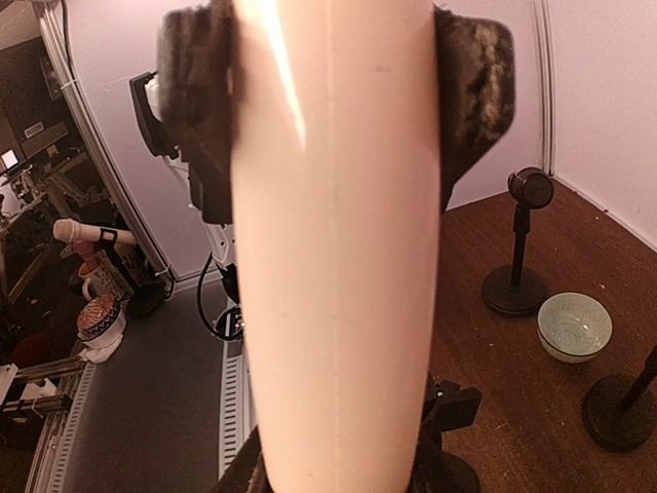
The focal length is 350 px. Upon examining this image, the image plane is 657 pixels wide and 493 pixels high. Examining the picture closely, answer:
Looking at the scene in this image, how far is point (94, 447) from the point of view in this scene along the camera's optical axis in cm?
43.8

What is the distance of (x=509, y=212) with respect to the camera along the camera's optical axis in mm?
696

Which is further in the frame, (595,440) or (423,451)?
(595,440)

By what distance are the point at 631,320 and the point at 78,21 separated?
3.599ft

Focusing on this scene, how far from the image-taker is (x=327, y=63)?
42mm

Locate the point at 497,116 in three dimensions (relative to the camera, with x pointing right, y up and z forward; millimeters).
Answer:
(22, 18, 42)

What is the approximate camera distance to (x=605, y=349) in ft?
1.247

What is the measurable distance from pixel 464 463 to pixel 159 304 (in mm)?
688

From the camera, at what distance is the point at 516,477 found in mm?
297

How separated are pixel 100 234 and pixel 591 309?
894mm

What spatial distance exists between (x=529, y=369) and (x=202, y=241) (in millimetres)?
694

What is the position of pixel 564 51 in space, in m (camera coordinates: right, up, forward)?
(0.524, 0.437, 0.588)

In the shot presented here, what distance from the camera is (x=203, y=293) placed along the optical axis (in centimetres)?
73.4

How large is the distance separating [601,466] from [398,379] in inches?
17.09

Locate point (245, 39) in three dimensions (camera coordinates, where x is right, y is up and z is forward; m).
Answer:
(-0.013, 0.030, 0.044)

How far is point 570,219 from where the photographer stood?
0.621m

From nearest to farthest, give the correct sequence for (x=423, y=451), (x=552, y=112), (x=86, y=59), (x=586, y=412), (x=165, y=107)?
(x=165, y=107) → (x=423, y=451) → (x=586, y=412) → (x=86, y=59) → (x=552, y=112)

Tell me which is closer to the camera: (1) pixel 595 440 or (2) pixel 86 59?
(1) pixel 595 440

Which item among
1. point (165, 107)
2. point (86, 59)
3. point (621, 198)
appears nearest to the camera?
point (165, 107)

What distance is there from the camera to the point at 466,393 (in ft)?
0.654

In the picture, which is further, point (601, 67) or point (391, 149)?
point (601, 67)

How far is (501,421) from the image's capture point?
0.361m

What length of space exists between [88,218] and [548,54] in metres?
1.489
